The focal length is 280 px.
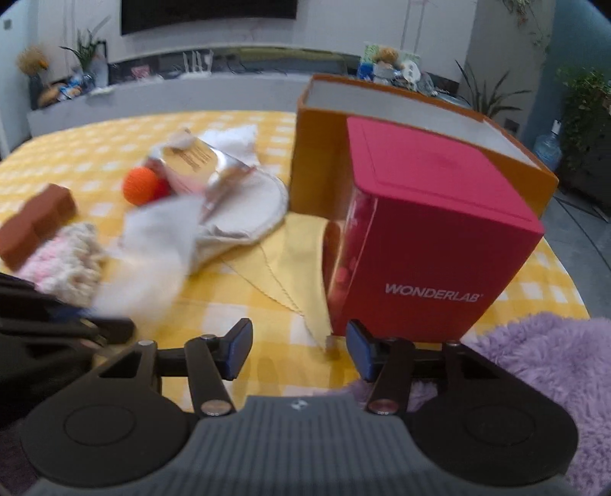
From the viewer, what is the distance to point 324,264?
0.204m

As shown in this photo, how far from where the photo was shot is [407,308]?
0.167 m

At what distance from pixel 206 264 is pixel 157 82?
5.748 ft

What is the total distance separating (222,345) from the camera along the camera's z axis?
0.104m

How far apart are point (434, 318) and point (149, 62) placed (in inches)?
87.37

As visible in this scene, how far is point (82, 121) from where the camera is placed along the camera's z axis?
4.743 feet

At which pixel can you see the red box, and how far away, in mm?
[431, 237], 128 mm

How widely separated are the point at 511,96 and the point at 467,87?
42.9cm

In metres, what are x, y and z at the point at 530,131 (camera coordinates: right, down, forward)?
(1.920, -1.049, 1.659)

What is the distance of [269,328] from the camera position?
194mm

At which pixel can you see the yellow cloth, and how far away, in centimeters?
(298, 260), 23.0 centimeters

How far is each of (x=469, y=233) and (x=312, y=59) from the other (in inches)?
73.92

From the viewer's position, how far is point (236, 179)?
281mm

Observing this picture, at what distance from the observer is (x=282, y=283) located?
0.730 ft

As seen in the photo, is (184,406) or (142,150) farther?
(142,150)

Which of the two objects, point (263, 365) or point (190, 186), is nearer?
point (263, 365)

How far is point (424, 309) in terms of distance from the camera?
167mm

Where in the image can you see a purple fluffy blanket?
(542,366)

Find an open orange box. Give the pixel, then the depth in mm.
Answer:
(316, 160), 240 mm

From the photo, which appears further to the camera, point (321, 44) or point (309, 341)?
point (321, 44)

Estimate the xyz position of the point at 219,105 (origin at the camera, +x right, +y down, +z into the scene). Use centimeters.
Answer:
(-49.7, -90.8, 150.1)
